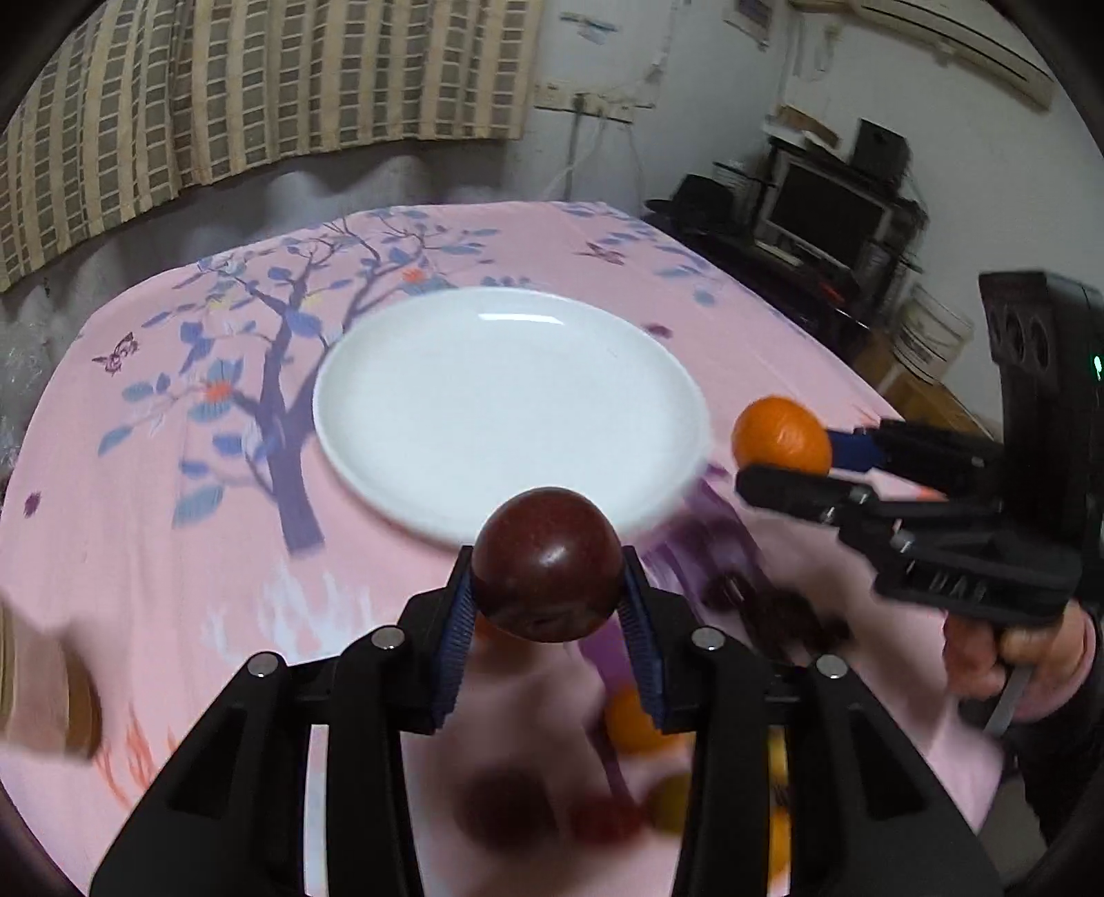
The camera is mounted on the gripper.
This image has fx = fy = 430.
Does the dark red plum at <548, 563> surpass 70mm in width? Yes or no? no
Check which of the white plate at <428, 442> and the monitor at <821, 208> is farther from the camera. The monitor.
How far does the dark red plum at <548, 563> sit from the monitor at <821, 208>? Approximately 160.1cm.
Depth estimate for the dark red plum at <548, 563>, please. 9.3cm, roughly.
